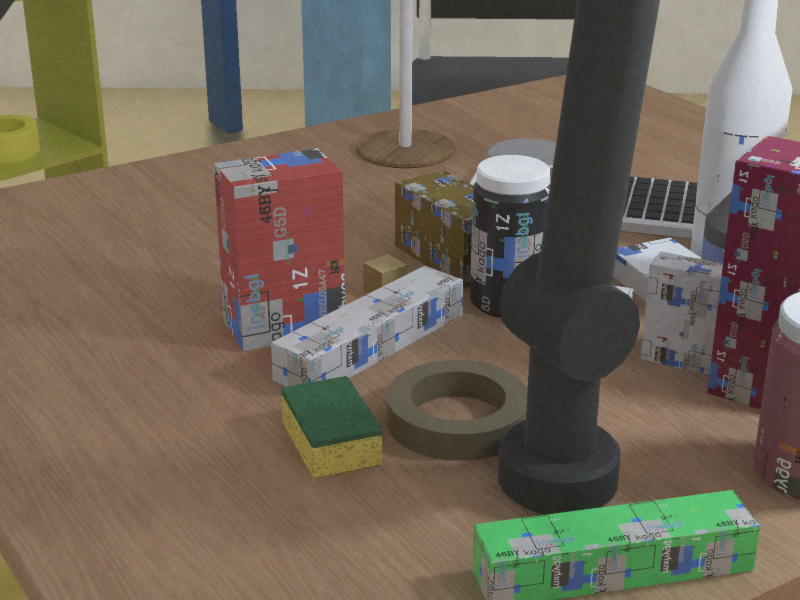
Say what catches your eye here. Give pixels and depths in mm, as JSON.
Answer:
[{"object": "jar", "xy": [505, 223], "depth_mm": 1183}, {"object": "sponge", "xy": [331, 426], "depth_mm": 1003}]

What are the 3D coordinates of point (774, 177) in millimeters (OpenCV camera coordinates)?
(282, -92, 1006)

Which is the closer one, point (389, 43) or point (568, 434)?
point (568, 434)

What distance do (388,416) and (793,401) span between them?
30.8 centimetres

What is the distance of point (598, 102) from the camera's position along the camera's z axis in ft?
2.770

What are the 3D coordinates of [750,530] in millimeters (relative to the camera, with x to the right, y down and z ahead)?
(232, 153, 886)

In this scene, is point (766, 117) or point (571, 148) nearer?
point (571, 148)

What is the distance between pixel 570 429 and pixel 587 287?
111 millimetres

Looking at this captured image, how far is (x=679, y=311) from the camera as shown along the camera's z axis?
1127mm

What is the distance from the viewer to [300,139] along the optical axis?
5.441 feet

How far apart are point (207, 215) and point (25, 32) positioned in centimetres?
325.3

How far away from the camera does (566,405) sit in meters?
0.935

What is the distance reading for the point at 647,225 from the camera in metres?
1.395

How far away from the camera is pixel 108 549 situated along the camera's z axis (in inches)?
36.35

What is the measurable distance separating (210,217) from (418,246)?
0.816 feet

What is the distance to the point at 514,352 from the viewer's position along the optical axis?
1174 mm

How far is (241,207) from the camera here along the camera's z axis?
43.84 inches
